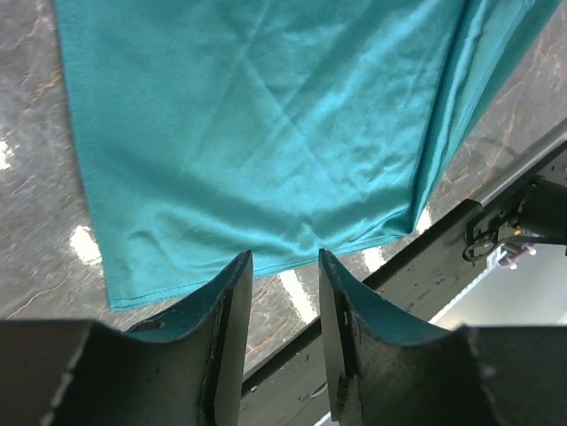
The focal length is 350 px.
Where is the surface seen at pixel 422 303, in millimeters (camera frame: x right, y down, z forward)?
(152, 102, 394)

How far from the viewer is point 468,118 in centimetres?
30.9

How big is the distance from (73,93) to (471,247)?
39.2cm

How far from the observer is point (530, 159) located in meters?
0.405

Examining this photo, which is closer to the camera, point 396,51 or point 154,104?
point 154,104

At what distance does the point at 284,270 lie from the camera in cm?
26.8

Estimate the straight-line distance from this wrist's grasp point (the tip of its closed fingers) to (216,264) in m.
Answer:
0.097

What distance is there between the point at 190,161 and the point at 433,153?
0.203 m

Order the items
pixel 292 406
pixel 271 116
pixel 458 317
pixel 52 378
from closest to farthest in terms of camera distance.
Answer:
pixel 52 378 → pixel 271 116 → pixel 292 406 → pixel 458 317

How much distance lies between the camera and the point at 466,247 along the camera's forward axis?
39.0 cm

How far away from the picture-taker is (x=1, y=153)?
151mm

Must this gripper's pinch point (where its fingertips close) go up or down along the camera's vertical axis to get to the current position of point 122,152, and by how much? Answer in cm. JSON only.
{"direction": "up", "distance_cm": 5.0}

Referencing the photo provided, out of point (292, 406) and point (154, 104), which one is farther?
point (292, 406)

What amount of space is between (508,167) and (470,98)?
5.07 inches

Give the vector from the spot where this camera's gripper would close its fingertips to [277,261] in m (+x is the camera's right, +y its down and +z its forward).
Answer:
(-0.006, 0.016, 0.110)

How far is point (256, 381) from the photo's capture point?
0.301 meters

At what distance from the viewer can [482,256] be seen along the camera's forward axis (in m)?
0.413

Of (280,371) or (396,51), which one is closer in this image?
(396,51)

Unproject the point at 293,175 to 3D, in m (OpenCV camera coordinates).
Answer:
(0.003, -0.027, 0.237)

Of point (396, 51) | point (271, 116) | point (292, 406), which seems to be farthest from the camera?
point (292, 406)

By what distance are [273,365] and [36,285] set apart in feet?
0.648

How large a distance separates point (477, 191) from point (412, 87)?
168 mm

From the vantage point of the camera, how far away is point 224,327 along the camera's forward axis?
0.081m

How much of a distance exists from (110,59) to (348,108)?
148mm

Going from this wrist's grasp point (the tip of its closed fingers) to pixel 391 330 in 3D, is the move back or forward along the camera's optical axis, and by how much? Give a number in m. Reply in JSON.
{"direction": "back", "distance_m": 0.079}

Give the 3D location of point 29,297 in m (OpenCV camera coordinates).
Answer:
(-0.136, 0.044, 0.180)

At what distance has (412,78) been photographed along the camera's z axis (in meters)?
0.260
